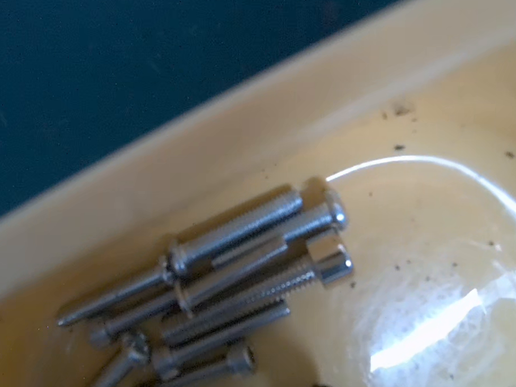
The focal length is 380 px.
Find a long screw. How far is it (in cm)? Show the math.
Pixel: (169, 358)
Edges: (153, 368), (288, 306)
Apparent span = √((288 - 153)² + (368 - 306)²) = 149 px
Actual span ≈ 3.6 cm
Distance = focal length · actual span / apparent span = 380 · 3.6 / 149 = 9.2 cm
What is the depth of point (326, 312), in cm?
9.3
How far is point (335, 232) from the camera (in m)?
0.09
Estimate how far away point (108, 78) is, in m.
0.09
